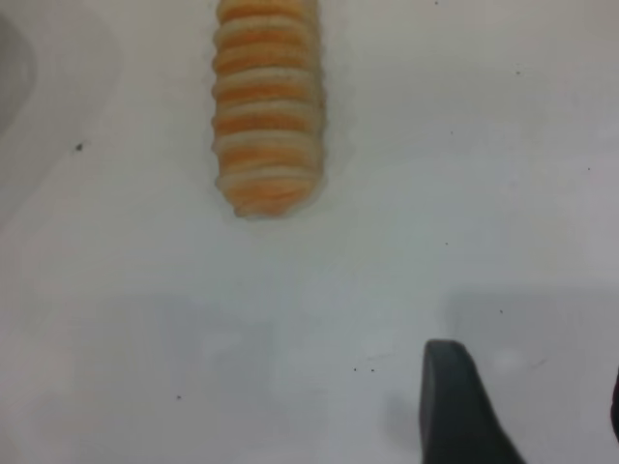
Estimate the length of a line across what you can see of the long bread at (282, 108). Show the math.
Actual size ≈ 6.3 cm
Opposite edges: (216, 108), (325, 108)
Size in the image = 325 − 216 = 109 px
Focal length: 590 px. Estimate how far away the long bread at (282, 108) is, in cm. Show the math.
Distance from the camera = focal length × actual size / size in the image = 590 × 6.3 / 109 = 34.1 cm
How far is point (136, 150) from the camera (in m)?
0.37
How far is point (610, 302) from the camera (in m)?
0.31
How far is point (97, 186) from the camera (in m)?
0.37
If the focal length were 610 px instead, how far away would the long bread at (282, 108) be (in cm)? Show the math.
Distance from the camera = focal length × actual size / size in the image = 610 × 6.3 / 109 = 35.3 cm
